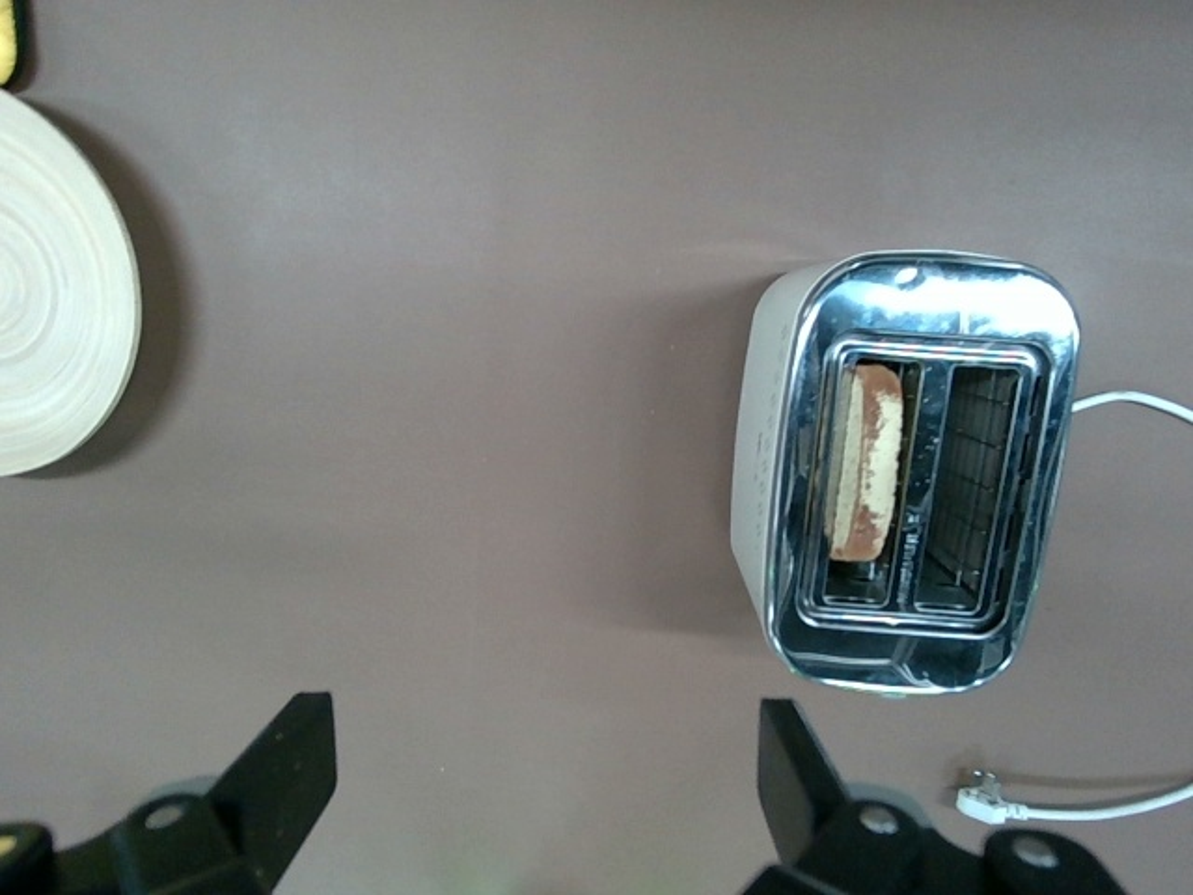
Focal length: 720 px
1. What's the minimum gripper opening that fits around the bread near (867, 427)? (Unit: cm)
3.7 cm
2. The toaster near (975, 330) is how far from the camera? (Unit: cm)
37.2 cm
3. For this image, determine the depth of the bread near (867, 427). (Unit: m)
0.356 m
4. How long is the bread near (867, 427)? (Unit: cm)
10.5 cm
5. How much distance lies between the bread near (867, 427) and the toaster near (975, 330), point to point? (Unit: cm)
8.2 cm
